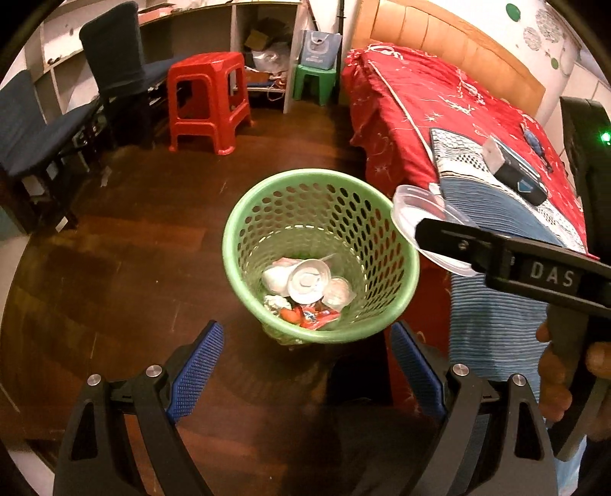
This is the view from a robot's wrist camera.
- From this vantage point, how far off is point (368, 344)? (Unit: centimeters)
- approximately 64.9cm
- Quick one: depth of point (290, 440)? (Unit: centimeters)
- approximately 49.4cm
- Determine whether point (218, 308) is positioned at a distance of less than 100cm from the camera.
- yep
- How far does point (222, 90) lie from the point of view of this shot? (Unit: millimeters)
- approximately 752mm
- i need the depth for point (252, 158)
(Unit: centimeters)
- approximately 100.0cm
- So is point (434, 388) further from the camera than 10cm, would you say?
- nope
